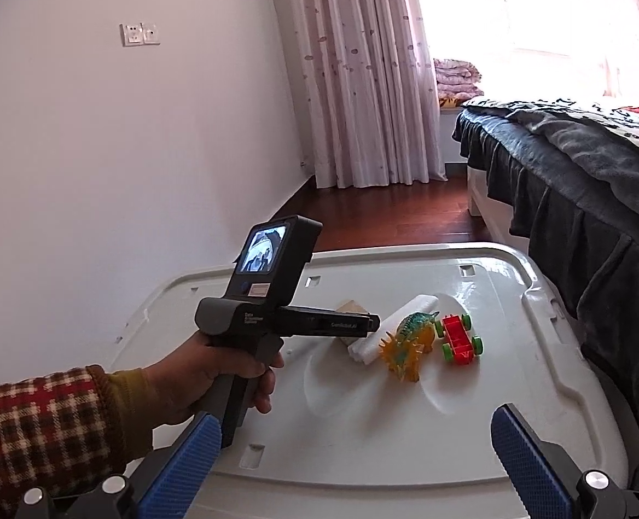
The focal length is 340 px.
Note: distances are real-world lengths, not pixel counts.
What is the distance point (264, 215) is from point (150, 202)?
755 millimetres

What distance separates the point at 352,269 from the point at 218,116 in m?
1.015

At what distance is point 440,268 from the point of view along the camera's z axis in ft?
1.511

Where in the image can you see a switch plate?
(140, 33)

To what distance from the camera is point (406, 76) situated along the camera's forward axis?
5.598 feet

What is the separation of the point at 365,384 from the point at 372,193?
5.710 ft

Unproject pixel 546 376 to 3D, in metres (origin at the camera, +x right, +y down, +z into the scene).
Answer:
(0.220, 0.106, 0.257)

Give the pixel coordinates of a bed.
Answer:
(478, 192)

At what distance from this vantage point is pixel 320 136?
2.017m

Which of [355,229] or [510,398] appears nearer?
[510,398]

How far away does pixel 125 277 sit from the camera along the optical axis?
768 mm

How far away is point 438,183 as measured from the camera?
77.02 inches

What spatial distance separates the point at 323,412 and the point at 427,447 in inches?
4.09

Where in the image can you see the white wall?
(51, 159)

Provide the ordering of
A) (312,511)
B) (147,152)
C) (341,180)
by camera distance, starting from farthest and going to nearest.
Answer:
(341,180)
(147,152)
(312,511)

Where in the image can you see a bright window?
[528, 11]

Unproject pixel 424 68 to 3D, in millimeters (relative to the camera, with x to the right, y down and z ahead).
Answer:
(563, -1154, 1683)

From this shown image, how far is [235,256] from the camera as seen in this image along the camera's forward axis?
131.3 centimetres

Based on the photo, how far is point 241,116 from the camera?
1384mm

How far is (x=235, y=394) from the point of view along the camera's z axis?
0.844 feet
